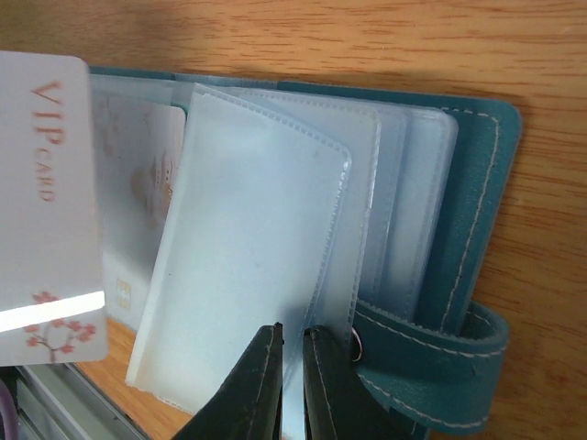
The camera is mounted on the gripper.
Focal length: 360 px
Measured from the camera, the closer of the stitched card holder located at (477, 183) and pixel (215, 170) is the stitched card holder located at (477, 183).
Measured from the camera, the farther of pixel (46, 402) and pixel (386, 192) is pixel (46, 402).
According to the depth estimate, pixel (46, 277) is 4in from the camera.
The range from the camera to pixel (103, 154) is 5in.
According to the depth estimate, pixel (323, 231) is 3in from the camera.
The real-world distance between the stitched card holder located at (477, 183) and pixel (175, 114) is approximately 3in.
